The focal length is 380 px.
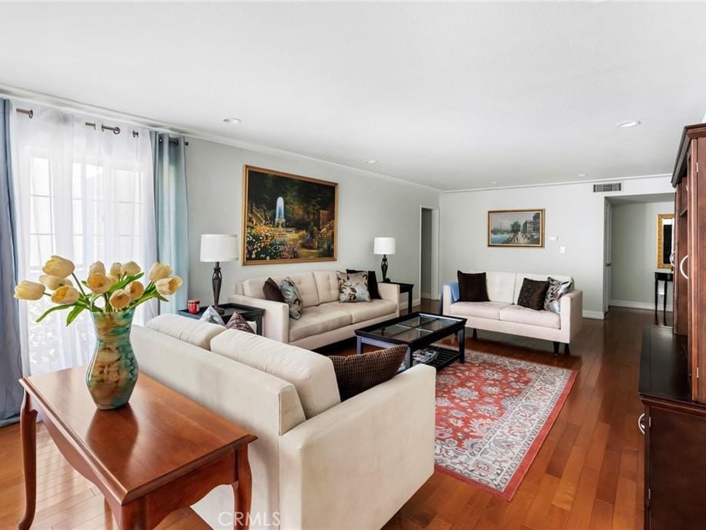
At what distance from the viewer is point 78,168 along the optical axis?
302cm

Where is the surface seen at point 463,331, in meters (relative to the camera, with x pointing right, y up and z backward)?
(1.15, -0.70, -3.99)

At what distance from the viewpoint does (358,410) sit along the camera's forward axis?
143 centimetres

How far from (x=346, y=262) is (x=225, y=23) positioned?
405 centimetres

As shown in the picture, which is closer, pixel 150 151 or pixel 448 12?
pixel 448 12

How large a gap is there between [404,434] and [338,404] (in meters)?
0.41

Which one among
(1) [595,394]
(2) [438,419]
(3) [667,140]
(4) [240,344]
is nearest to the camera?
(4) [240,344]

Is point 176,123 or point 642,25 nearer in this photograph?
point 642,25

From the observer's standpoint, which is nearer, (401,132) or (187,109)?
(187,109)

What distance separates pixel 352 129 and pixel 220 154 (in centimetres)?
149

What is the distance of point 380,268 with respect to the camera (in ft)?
21.0

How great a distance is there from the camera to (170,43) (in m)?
2.02

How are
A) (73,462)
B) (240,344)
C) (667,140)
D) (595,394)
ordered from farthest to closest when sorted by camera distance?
(667,140) > (595,394) > (240,344) > (73,462)

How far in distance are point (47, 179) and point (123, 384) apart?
2.41 meters

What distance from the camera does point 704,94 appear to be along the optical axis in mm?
2670

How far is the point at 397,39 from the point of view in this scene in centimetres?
199

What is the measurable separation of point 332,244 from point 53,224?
326cm

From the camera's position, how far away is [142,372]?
1875 millimetres

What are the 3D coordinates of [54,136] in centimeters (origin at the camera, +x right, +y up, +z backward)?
(-231, 99, -288)

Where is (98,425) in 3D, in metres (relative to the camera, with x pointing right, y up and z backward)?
(-0.84, -0.53, -1.23)

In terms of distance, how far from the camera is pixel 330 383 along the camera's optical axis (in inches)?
58.3

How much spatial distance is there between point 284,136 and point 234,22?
2004mm

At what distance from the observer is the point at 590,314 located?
6.39m
